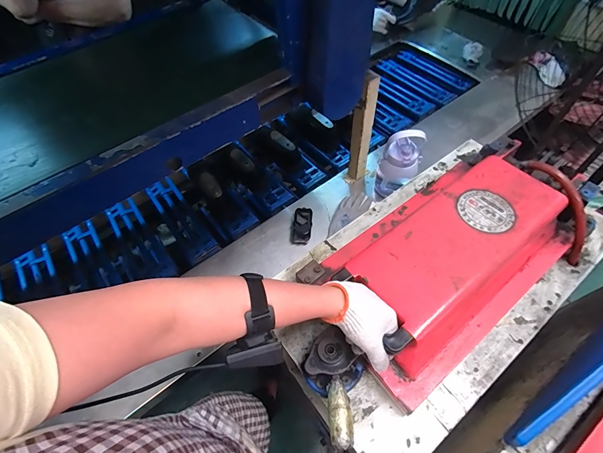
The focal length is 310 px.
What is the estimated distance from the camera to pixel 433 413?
51.2cm

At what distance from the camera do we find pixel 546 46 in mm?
1417

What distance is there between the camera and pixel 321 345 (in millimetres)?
507

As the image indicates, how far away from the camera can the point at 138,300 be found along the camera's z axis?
11.59 inches

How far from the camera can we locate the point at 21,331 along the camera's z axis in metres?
0.213

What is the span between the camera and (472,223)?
554 millimetres

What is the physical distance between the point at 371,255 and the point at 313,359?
19.3 centimetres

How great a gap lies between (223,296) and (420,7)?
5.632 feet

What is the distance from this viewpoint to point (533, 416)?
18.40 inches

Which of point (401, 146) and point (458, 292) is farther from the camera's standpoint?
point (401, 146)

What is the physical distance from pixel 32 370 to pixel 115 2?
1.176 m

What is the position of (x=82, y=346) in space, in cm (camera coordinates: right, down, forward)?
(-16.7, 9.2, 24.0)

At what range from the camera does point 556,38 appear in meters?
1.335

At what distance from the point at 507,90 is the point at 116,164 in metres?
1.373

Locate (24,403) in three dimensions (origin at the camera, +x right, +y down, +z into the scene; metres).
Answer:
(-0.179, 0.114, 0.203)

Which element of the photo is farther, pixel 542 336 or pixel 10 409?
pixel 542 336

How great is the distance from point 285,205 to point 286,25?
0.514m

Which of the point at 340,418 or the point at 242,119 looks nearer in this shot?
the point at 340,418

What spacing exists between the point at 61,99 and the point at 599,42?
1770mm

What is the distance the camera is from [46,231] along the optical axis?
52.5 cm

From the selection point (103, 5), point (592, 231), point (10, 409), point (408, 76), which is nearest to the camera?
point (10, 409)

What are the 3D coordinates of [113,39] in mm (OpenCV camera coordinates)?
(-436, -432, 728)

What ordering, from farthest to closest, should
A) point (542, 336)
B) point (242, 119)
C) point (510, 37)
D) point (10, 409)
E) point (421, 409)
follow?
point (510, 37)
point (542, 336)
point (242, 119)
point (421, 409)
point (10, 409)
